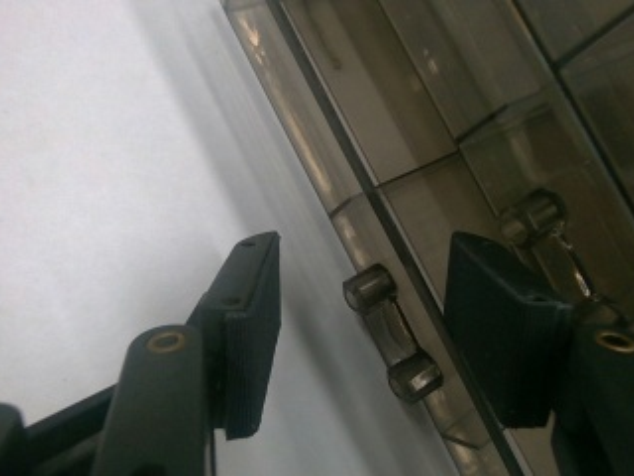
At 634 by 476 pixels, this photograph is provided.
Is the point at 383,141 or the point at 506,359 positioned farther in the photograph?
the point at 383,141

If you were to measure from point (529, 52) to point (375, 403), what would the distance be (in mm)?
96

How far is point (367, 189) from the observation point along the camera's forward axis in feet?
0.402

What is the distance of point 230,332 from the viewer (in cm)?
6.8

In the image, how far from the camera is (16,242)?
10.7 centimetres

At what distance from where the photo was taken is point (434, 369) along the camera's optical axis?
0.093 m

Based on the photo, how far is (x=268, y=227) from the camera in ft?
0.415

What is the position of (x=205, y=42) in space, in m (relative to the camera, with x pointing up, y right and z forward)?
(0.061, -0.035, 0.133)

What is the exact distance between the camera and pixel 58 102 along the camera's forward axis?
0.383 ft

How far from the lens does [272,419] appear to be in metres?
0.115

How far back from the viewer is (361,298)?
0.108 meters

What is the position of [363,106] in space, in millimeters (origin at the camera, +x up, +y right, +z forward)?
(42, 15, 138)

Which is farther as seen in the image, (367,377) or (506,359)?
(367,377)

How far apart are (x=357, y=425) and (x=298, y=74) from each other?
108mm

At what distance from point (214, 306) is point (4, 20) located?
0.357 feet

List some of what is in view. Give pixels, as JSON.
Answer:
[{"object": "latch", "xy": [391, 332]}]

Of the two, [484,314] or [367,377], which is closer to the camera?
[484,314]

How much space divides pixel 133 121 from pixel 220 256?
0.046 meters
